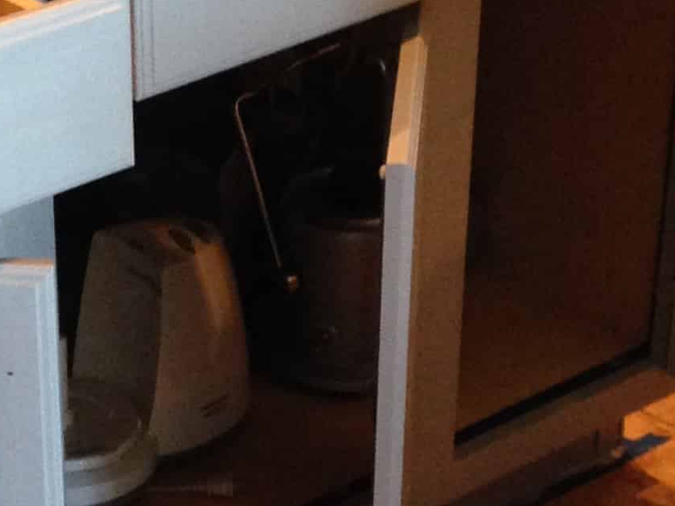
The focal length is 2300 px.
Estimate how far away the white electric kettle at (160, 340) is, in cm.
209.4
